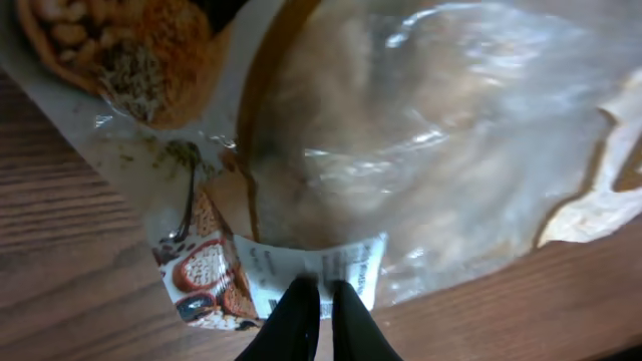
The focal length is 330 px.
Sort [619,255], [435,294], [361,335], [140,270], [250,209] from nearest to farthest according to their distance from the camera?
[361,335] < [250,209] < [140,270] < [435,294] < [619,255]

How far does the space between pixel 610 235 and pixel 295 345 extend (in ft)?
0.65

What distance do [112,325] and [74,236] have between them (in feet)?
0.14

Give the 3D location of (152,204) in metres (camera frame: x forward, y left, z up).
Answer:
(0.084, 0.044, -0.006)

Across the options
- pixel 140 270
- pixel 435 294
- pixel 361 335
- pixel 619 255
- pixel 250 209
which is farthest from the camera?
pixel 619 255

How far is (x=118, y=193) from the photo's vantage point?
0.10 m

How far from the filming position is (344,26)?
8.0 centimetres

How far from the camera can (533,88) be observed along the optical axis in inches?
4.31

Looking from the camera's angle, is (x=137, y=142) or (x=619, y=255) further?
(x=619, y=255)

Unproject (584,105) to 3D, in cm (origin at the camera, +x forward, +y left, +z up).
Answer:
(11.9, -9.7, 2.8)

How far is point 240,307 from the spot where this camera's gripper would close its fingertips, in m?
0.03

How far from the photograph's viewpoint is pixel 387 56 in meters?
0.09

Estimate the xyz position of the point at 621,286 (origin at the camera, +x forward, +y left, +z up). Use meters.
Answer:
(0.212, -0.196, -0.069)

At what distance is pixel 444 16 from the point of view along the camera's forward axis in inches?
3.48

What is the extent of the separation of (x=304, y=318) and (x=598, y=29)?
125mm

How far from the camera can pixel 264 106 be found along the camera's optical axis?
8.5 cm

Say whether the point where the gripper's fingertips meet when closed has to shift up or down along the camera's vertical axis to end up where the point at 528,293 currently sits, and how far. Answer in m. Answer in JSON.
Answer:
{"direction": "down", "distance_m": 0.031}

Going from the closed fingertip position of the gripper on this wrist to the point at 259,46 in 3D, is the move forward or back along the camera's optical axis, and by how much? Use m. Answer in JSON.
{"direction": "back", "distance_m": 0.017}

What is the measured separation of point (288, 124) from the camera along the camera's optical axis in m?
0.09

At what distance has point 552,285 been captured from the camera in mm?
188

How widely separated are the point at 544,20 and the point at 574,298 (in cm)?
18.6

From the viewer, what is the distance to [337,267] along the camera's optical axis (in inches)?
3.67

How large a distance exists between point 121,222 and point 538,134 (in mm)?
148

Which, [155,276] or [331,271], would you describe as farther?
[155,276]

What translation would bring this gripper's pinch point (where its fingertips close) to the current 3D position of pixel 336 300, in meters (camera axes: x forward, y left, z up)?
(-0.013, -0.004, 0.004)

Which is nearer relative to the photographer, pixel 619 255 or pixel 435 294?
pixel 435 294
